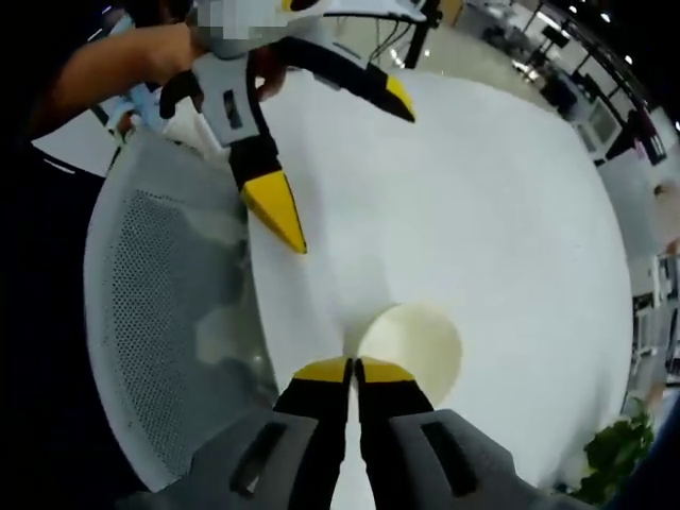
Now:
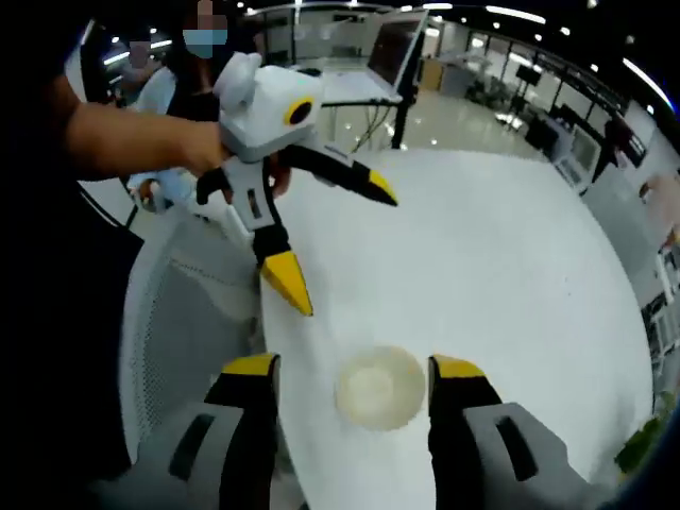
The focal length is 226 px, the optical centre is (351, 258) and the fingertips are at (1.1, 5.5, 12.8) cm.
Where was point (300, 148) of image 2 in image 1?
[300, 41]
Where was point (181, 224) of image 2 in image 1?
[144, 148]
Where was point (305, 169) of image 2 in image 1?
[304, 68]
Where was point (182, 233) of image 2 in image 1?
[147, 158]
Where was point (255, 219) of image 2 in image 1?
[232, 129]
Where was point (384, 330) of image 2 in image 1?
[386, 270]
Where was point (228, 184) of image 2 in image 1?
[199, 88]
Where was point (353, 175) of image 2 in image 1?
[365, 80]
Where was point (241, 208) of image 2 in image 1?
[214, 116]
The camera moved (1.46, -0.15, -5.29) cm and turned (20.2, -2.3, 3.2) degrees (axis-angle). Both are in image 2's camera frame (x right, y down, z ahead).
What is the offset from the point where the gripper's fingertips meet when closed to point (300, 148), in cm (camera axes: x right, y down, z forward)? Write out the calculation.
In image 1: (300, 41)
Lens distortion: too large to triangulate
Depth by eye: about 19.4 cm
Right of the camera: about -4.9 cm
Down from the camera: about -10.5 cm
From the fingertips = (right, down, depth) - fingertips = (-4.9, -10.5, 19.4) - (1.1, 5.5, 12.8) = (-6.0, -16.0, 6.6) cm
Between the fingers? no
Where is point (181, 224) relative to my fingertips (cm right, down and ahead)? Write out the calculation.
In image 1: (144, 148)
Lens distortion: too large to triangulate
Depth by eye: about 20.9 cm
Right of the camera: about -20.2 cm
Down from the camera: about -4.0 cm
From the fingertips = (right, down, depth) - fingertips = (-20.2, -4.0, 20.9) - (1.1, 5.5, 12.8) = (-21.3, -9.5, 8.1) cm
Between the fingers? no
